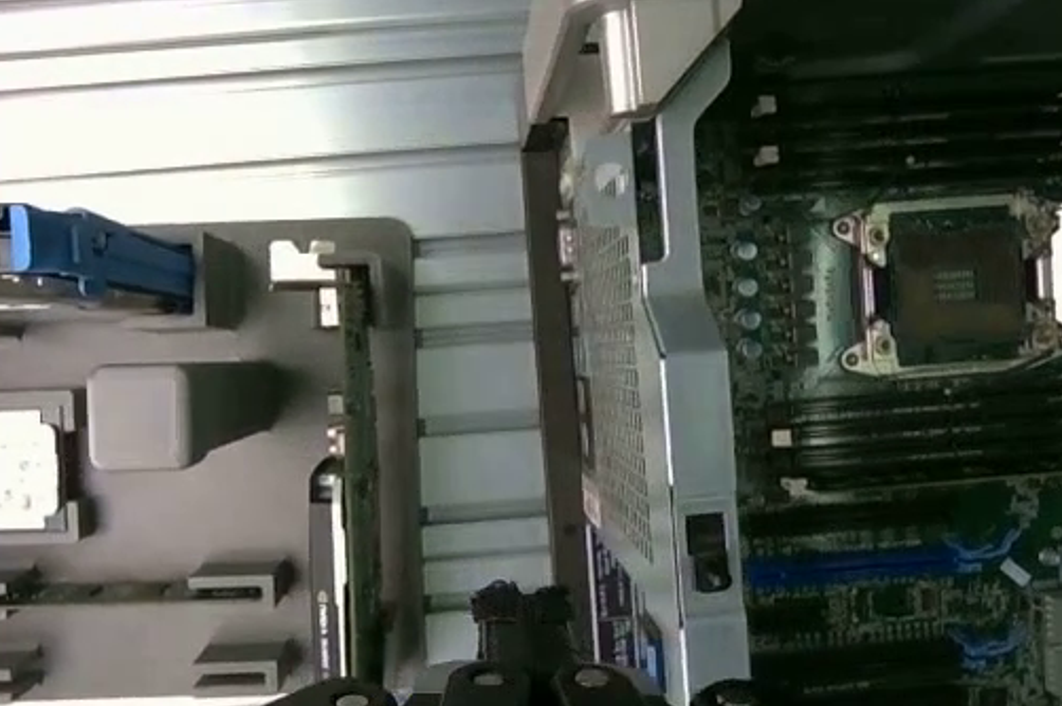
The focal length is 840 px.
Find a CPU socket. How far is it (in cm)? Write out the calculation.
Position in the image: (953, 271)
Edges: (855, 292), (1049, 279)
Size in the image = sqrt((1049 - 855)^2 + (292 - 279)^2) = 194 px
True size ≈ 8.3 cm
Depth = focal length * true size / size in the image = 840 * 8.3 / 194 = 35.9 cm
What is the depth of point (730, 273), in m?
0.353
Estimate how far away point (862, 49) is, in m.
0.329
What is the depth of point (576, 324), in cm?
34.0
